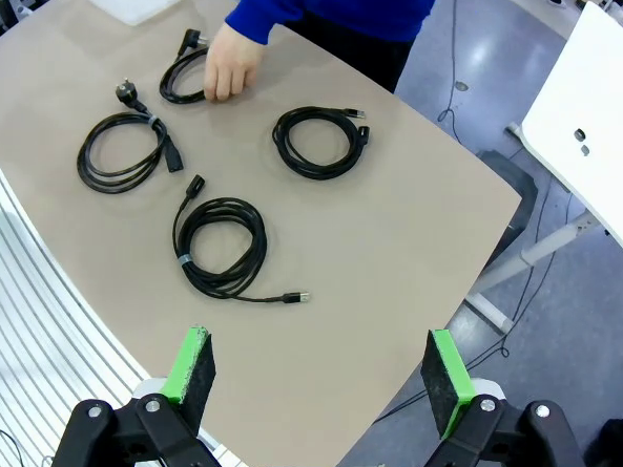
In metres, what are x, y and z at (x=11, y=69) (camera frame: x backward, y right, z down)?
(-0.622, -0.683, -0.376)

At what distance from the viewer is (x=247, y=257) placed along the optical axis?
50.5 cm

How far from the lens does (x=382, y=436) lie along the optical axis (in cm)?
127.2

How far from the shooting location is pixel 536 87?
2004mm

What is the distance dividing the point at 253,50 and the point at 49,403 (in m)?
0.703

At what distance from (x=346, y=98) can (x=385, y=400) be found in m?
0.488

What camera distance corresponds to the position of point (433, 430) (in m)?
1.286

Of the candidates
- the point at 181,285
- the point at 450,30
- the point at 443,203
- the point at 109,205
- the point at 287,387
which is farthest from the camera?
the point at 450,30

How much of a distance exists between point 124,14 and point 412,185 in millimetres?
668

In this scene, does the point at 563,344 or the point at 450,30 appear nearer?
the point at 563,344

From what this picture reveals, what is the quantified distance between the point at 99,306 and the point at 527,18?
328.5 centimetres

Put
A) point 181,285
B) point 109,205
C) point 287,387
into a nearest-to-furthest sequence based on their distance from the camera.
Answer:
1. point 287,387
2. point 181,285
3. point 109,205

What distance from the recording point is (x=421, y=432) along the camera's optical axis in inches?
50.51

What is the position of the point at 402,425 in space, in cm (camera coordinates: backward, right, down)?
(-129.1, 34.5, 72.1)

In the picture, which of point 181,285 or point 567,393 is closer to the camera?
point 181,285

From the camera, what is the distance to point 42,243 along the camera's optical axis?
0.622m

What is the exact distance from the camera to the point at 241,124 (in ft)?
1.959

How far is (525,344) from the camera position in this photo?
1.406 meters

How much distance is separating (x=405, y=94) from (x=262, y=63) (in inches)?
53.70

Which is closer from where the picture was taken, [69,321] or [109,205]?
[109,205]

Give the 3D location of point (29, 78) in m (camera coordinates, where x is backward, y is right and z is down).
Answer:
(-0.612, -0.599, -0.334)

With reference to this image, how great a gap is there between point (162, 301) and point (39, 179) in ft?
1.051

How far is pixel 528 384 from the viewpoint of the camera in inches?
52.77
